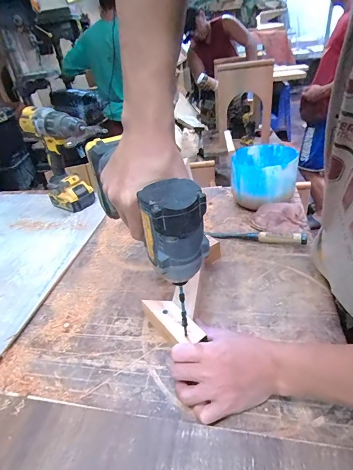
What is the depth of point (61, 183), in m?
0.736
